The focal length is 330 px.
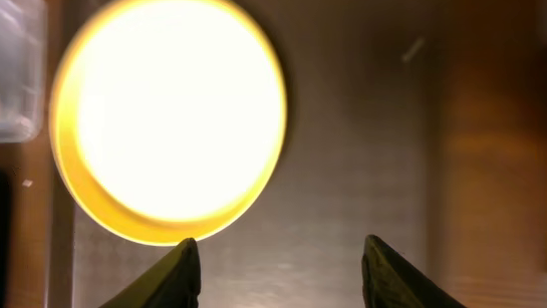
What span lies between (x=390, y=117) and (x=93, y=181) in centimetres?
23.4

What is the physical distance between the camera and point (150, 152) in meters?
0.26

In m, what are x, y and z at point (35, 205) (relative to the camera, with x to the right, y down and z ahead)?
(-0.206, 0.044, 0.282)

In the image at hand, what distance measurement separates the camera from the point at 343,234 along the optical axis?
231mm

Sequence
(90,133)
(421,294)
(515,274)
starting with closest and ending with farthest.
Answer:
(421,294), (515,274), (90,133)

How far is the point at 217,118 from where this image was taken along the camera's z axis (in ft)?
0.82

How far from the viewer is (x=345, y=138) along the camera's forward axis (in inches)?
9.13

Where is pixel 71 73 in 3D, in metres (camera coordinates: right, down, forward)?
(-0.160, -0.064, 0.255)

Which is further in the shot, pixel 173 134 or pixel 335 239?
pixel 173 134

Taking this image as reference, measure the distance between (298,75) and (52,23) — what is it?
0.22 metres

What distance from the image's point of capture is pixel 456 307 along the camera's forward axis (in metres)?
0.06

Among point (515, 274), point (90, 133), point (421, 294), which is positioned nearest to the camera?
point (421, 294)

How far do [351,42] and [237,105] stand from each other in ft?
0.31

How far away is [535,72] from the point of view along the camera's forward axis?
21.2 cm

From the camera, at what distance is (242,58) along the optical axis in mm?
239

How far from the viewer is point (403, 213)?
224 millimetres

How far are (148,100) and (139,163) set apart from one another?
0.05m

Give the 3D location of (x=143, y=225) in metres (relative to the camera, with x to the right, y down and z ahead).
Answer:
(-0.100, 0.055, 0.252)

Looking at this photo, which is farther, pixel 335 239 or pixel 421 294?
pixel 335 239

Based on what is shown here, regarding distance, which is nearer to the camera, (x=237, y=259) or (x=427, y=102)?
(x=427, y=102)

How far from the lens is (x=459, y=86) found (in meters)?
0.22

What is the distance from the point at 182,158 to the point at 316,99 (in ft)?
0.37

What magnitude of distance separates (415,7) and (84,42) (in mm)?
249
